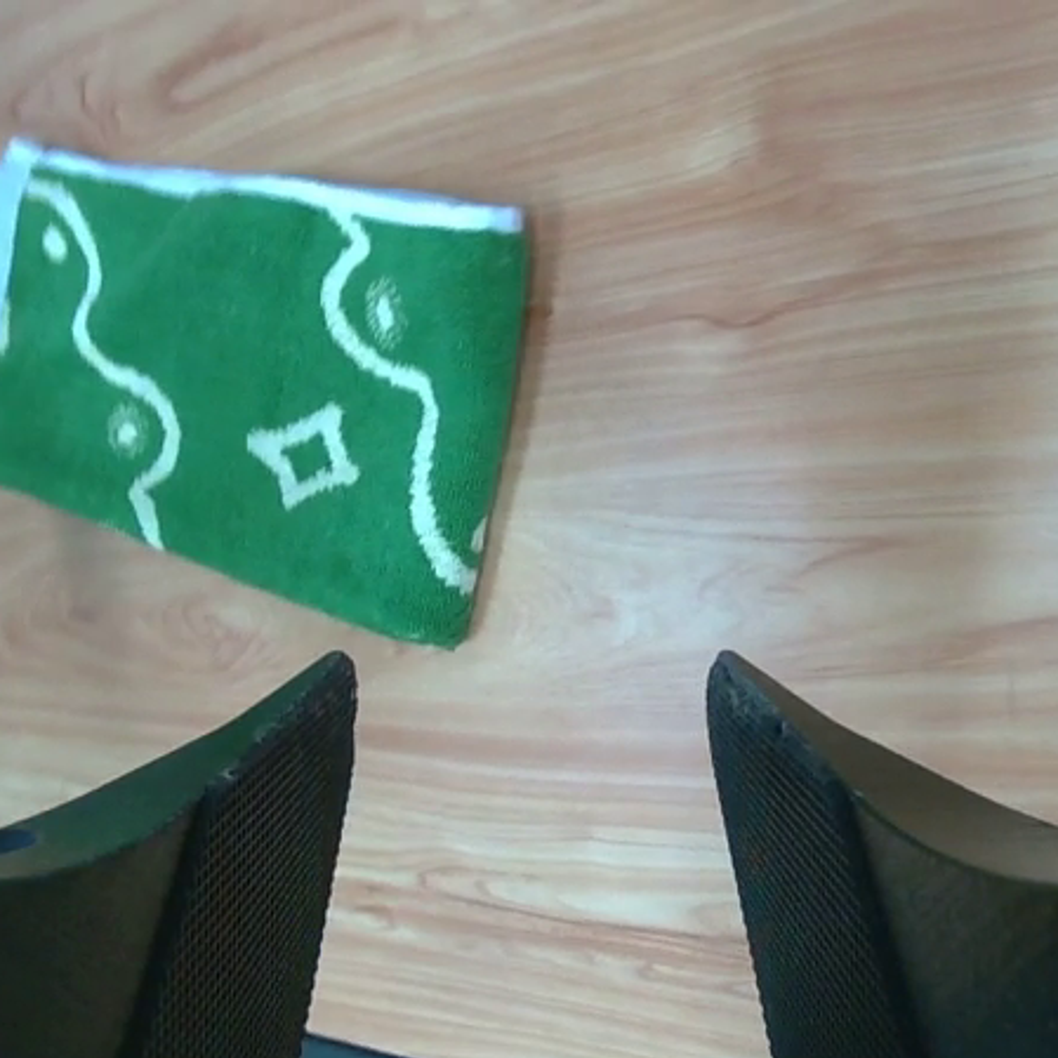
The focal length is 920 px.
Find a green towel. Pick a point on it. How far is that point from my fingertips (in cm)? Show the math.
Where the fingertips would meet: at (532, 686), depth ≈ 14.9 cm
Green towel: at (253, 375), depth ≈ 30.3 cm
Ahead = object depth - fingertip depth = 30.3 - 14.9 = 15.4 cm
Right of the fingertips ≈ -9.4 cm
Down from the fingertips ≈ -8.2 cm
Total distance = sqrt(ahead^2 + right^2 + down^2) = sqrt(15.4^2 + (-9.4)^2 + (-8.2)^2) = 19.8 cm
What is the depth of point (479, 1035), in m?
0.321
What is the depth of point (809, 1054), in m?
0.097
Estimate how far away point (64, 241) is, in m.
0.332
